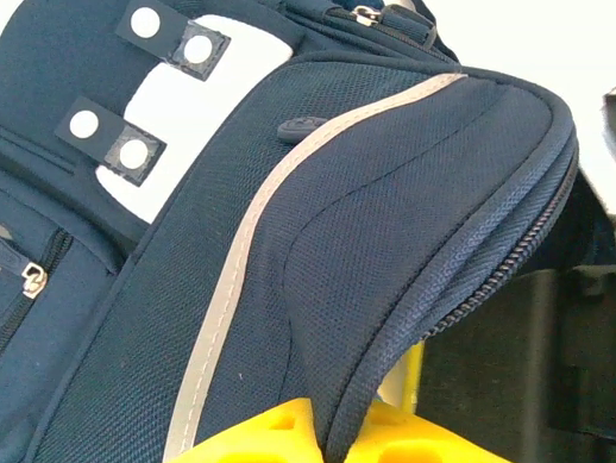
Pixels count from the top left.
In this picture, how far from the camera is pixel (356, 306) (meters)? Approx. 0.083 m.
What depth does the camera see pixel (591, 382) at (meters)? Approx. 0.110 m.
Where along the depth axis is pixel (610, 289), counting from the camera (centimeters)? Approx. 11.4 cm.
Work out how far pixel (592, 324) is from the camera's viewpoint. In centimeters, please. Approx. 11.4 cm.
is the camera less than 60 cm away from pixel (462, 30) Yes.
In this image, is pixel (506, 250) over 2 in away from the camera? Yes.
